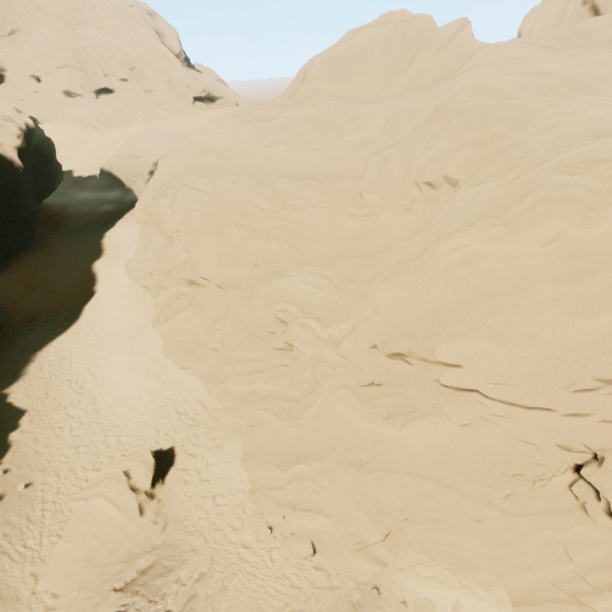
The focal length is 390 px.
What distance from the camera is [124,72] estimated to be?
59914 millimetres

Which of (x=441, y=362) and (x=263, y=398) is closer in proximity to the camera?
(x=441, y=362)

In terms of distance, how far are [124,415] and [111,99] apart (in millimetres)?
59032

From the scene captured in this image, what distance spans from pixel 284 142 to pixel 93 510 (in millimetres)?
17658

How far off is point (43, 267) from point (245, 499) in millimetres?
25256

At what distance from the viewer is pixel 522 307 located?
33.1ft

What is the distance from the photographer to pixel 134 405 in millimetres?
19993

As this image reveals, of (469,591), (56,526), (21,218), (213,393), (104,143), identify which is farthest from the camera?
(104,143)

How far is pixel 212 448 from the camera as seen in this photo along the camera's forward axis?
17473 mm

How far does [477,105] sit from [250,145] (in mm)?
10887

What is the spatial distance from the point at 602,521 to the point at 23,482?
20430 mm

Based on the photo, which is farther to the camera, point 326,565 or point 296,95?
point 296,95

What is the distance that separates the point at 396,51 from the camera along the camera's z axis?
1869cm

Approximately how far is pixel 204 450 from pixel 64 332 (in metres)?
14.9

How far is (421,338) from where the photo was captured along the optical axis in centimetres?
1226

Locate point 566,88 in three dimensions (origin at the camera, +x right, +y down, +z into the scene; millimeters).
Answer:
(9440, -7929, 13742)

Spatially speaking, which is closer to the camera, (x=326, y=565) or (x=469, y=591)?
(x=469, y=591)

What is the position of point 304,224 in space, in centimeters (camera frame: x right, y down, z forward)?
(-10, -376, 1765)

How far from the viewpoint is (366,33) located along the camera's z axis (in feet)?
62.7

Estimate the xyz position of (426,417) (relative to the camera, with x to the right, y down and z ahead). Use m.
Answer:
(4.00, 3.67, 13.31)

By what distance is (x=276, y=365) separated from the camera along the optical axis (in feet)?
56.9

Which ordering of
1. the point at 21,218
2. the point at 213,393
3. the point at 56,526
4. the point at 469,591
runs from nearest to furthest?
the point at 469,591 < the point at 56,526 < the point at 213,393 < the point at 21,218

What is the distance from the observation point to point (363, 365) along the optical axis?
1379cm
